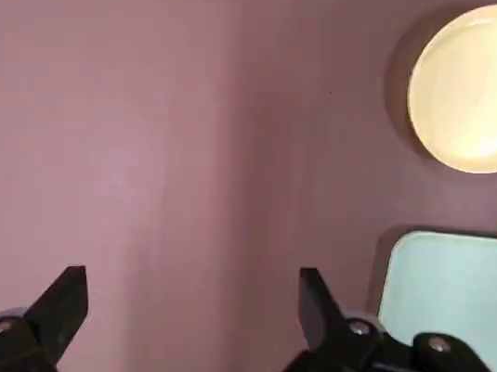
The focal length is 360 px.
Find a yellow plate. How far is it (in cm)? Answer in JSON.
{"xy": [459, 85], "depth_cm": 41.2}
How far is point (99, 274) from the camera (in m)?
0.45
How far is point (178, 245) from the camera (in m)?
0.45
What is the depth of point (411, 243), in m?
0.44
